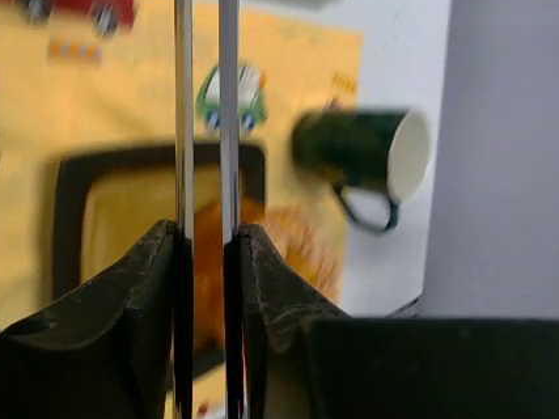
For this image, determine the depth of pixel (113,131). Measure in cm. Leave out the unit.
34.1
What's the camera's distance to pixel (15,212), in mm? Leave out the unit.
297
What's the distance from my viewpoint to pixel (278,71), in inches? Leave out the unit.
18.5
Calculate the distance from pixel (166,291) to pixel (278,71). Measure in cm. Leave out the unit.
37.4
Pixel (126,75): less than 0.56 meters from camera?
yes
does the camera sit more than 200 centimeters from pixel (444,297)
no
